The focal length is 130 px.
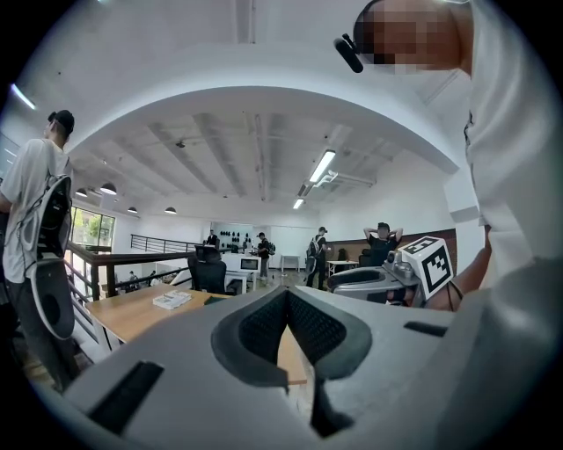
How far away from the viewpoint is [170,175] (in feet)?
14.074

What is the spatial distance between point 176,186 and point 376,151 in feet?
23.535

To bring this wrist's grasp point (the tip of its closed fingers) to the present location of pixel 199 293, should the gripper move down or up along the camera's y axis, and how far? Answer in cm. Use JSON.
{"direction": "down", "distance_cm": 55.2}

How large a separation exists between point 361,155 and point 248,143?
2671 mm

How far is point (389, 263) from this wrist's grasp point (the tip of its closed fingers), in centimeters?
19.9

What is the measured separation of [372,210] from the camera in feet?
9.876

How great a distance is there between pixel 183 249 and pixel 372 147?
7.996 metres

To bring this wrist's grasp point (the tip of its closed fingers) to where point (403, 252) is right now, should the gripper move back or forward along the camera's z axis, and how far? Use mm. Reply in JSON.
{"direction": "forward", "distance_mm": 66}

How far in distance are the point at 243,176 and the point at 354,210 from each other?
400.1 centimetres

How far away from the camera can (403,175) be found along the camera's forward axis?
2.028 meters

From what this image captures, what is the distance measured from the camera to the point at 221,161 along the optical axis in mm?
3580

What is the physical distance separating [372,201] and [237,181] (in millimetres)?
4736

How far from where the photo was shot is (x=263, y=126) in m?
2.285

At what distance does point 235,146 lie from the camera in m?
3.071

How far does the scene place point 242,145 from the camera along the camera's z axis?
3.036 m

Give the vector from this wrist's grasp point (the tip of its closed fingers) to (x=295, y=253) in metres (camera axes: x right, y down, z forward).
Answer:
(0.545, 1.350, 5.898)

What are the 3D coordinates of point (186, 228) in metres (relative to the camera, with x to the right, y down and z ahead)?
(-4.748, 0.283, 5.669)

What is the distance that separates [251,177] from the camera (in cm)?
468.2

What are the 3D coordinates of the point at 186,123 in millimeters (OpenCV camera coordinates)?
(-2161, -2228, 2149)

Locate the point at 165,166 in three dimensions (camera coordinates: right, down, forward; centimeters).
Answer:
(-424.3, -205.7, 367.2)

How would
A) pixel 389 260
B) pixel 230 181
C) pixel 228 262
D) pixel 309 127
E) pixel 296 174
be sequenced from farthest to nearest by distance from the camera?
1. pixel 230 181
2. pixel 296 174
3. pixel 309 127
4. pixel 228 262
5. pixel 389 260

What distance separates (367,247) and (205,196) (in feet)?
22.708

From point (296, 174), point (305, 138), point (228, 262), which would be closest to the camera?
point (228, 262)

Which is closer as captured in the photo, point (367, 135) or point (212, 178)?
point (367, 135)

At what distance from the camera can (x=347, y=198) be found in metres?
4.194

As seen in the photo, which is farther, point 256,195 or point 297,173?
point 256,195

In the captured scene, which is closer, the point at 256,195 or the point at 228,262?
the point at 228,262
